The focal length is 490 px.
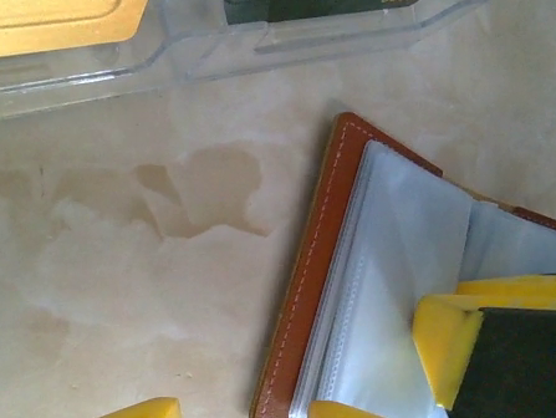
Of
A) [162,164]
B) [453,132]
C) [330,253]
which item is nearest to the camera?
[162,164]

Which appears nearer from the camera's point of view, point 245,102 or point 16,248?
point 16,248

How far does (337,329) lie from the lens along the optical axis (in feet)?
0.51

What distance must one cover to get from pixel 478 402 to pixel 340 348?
0.04 meters

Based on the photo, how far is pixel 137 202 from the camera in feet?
0.43

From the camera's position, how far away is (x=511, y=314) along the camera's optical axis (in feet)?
0.45

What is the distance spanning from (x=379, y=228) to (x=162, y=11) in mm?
94

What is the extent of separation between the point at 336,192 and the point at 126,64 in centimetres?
7.4

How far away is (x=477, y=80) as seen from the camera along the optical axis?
0.21m

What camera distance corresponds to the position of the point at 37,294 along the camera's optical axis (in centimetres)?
11.6

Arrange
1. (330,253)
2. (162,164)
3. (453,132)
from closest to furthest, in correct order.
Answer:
(162,164) → (330,253) → (453,132)

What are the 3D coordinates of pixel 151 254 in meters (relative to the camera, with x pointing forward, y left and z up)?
(0.133, 0.035, -0.013)

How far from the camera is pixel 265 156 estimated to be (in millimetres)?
154

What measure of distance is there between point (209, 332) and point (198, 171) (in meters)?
0.05

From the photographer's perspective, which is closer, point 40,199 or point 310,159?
point 40,199

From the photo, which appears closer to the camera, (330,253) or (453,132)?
(330,253)

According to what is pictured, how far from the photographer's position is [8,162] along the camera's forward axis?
112 millimetres

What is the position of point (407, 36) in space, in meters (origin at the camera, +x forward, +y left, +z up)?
(0.187, -0.047, 0.063)

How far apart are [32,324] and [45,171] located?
0.125ft

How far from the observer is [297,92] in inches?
6.29

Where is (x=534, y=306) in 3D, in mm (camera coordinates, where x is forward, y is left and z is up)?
(147, -75, -29)

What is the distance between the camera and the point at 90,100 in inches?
4.85
